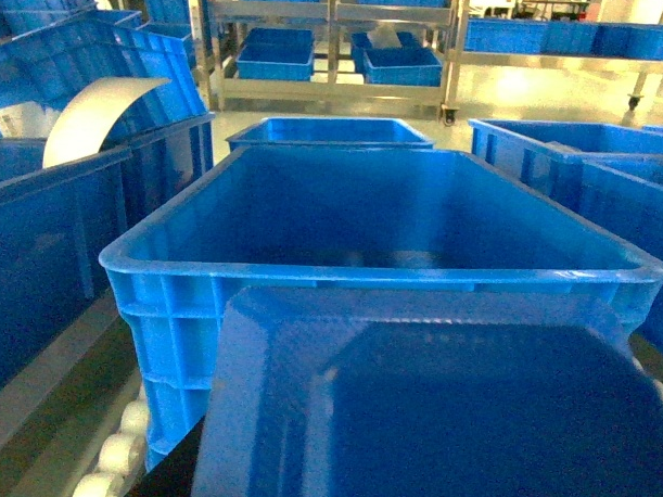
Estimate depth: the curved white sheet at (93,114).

About 55.2 centimetres.

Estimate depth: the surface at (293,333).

About 8.0 centimetres.

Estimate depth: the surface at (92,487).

About 29.5 centimetres.

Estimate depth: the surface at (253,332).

About 8.6 centimetres.

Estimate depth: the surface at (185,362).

About 25.5 centimetres.

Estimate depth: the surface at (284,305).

About 9.0 centimetres.

